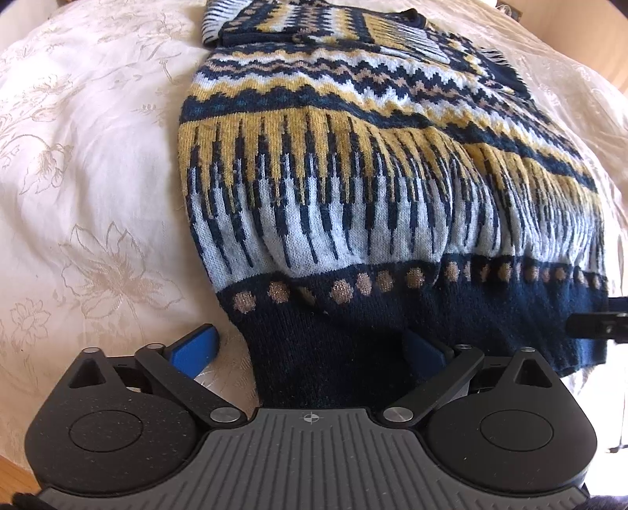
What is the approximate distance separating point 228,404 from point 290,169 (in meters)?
0.10

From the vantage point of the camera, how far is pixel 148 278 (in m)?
0.11

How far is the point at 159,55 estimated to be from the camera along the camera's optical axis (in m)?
0.18

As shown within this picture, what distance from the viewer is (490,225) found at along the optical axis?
147mm

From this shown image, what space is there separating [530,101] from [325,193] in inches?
13.63

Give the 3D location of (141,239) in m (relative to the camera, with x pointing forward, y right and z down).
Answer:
(0.112, -0.074, -0.011)

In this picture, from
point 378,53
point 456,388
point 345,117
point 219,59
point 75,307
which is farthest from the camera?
point 378,53

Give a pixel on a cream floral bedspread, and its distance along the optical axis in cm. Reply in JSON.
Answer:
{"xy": [86, 188], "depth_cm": 10.7}

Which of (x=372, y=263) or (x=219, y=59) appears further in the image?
(x=219, y=59)

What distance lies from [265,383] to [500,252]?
150 mm

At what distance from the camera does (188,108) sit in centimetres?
13.0

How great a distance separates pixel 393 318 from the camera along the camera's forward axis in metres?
0.13

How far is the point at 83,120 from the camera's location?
124mm

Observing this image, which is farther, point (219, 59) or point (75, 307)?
point (219, 59)

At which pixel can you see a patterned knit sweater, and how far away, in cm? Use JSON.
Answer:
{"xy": [353, 188], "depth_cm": 13.3}

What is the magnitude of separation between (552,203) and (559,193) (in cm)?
2.1

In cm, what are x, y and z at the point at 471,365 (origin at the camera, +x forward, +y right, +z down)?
(7.7, 4.9, 3.1)

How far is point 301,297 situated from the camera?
12.7 centimetres

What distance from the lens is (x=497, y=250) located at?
0.15 meters
